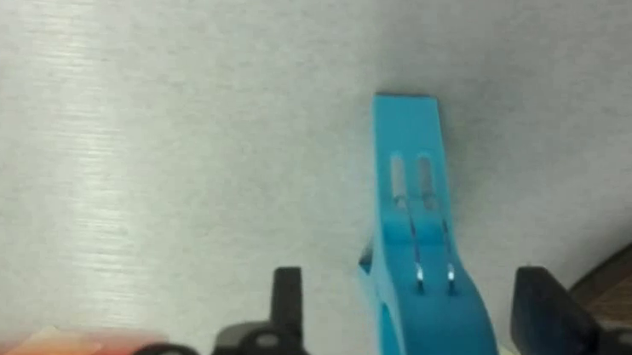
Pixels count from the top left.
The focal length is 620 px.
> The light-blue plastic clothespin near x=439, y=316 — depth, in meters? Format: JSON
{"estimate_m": 0.156}
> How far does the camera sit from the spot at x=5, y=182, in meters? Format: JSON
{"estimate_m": 0.239}
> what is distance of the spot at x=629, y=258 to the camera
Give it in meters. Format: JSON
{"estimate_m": 0.246}
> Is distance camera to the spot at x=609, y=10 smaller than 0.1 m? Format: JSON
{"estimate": false}
